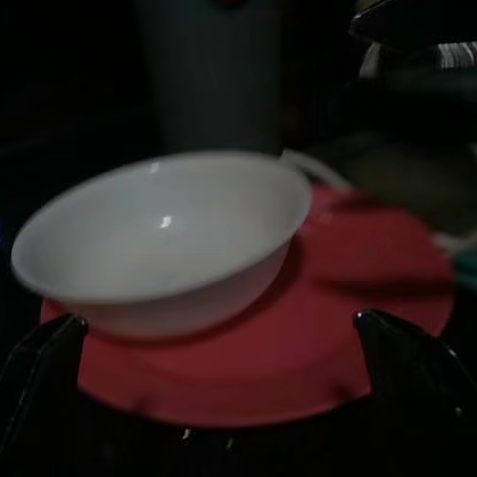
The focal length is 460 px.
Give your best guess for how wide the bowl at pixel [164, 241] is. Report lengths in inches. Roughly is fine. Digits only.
5

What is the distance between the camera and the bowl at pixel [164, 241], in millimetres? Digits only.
279

